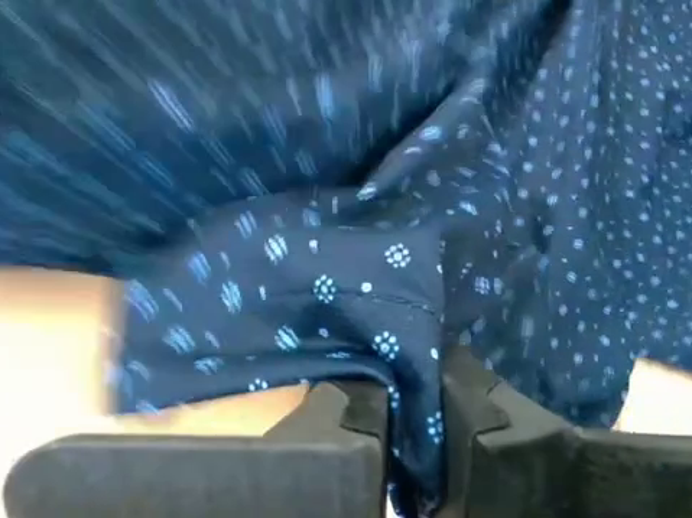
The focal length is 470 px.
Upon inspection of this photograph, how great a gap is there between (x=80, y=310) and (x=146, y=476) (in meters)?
0.156

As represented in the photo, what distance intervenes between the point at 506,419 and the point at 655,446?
1.09 inches

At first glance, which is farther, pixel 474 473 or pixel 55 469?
pixel 474 473

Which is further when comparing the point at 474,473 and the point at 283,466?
the point at 474,473

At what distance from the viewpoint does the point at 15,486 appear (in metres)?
0.035

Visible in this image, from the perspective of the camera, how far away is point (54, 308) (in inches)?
6.54

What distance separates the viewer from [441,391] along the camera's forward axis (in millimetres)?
73

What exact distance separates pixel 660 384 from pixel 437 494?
22.5cm

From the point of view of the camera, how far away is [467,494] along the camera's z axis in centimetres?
6.1

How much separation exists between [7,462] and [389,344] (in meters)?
0.142

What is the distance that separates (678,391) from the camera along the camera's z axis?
24.3cm

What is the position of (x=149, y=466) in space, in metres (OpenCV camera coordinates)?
(-0.014, 0.015, 0.034)

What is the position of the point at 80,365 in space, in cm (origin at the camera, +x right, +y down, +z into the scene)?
(-9.3, 3.7, 16.4)

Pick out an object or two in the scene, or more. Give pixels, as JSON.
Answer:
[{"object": "cloth", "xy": [325, 289]}]

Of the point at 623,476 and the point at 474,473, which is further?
the point at 474,473

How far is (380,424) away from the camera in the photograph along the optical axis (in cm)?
6.2

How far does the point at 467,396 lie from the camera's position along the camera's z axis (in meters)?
0.068

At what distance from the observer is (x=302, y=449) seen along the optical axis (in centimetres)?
3.5
